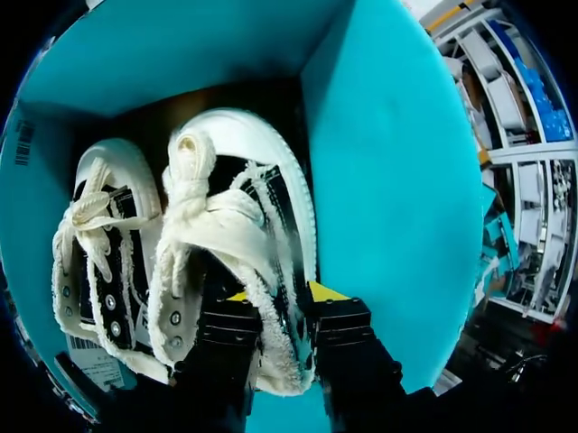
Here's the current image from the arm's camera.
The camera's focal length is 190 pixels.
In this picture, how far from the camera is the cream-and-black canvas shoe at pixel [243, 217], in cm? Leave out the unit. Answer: 9
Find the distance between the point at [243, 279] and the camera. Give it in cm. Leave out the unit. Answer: 9
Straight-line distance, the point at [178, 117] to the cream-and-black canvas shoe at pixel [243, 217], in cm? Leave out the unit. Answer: 14
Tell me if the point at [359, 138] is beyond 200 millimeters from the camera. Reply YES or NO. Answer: NO.
